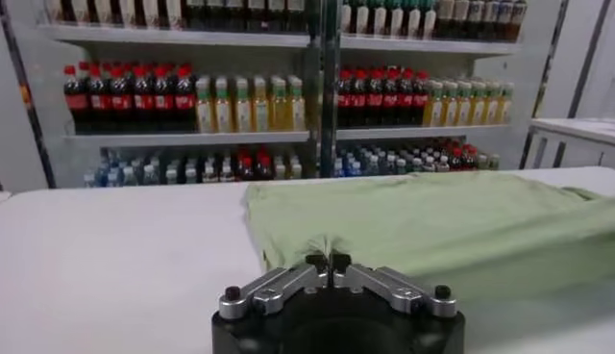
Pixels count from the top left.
- am i right that the spot at pixel (x=313, y=121) is further from camera than the spot at pixel (x=14, y=301)
Options: Yes | No
- Yes
- What distance separates the spot at pixel (x=25, y=37) from the camera?
Options: 96.5 cm | 142.8 cm
- 96.5 cm
- Where along the depth axis is the spot at pixel (x=168, y=73), counting from the camera?
Options: 218.2 cm | 32.0 cm | 115.1 cm | 60.7 cm
- 115.1 cm
- Where along the depth axis is the spot at pixel (x=474, y=324), counting from the camera?
Options: 28.8 cm | 16.5 cm
- 28.8 cm
